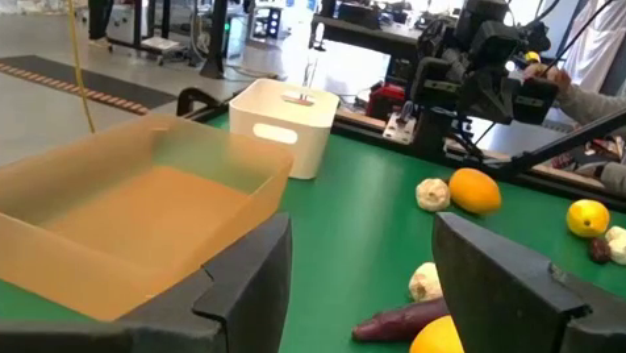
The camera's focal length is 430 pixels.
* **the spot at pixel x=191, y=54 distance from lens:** 471.1 centimetres
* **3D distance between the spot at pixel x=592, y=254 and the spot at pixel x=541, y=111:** 19.6 centimetres
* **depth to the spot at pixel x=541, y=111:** 56.9 centimetres
